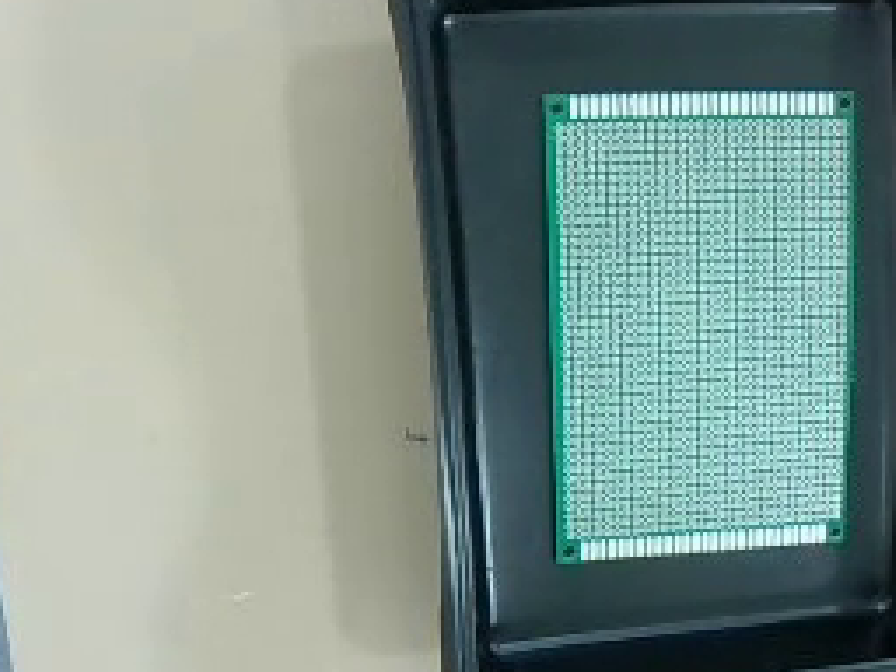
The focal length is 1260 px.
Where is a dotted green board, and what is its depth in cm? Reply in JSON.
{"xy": [701, 208], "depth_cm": 30.3}
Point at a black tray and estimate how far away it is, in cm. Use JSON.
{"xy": [512, 22], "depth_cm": 28.7}
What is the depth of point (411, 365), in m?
0.314
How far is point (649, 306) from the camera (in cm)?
30.9
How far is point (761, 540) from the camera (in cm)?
33.0
